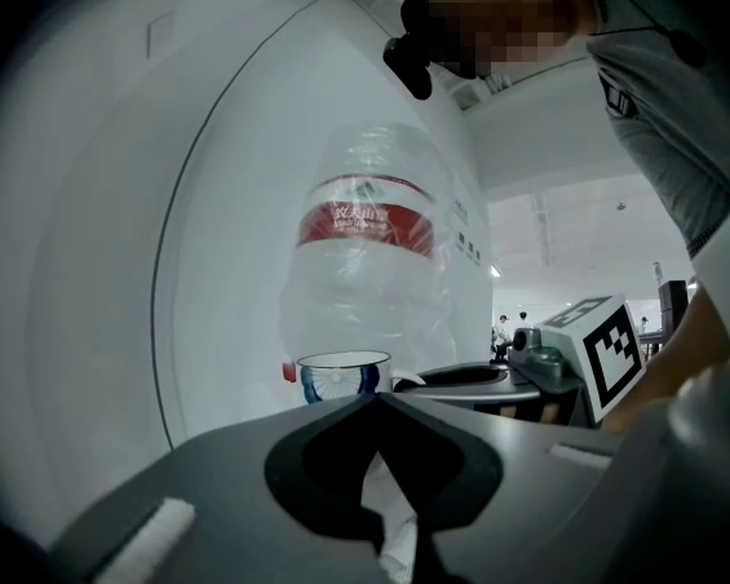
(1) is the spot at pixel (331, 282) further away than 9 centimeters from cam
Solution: yes
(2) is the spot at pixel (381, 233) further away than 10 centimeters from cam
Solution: yes
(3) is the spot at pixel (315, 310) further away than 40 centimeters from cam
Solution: no
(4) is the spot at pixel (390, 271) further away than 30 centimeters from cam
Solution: no
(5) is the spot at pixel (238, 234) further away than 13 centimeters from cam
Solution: yes
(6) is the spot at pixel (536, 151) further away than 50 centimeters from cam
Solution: yes
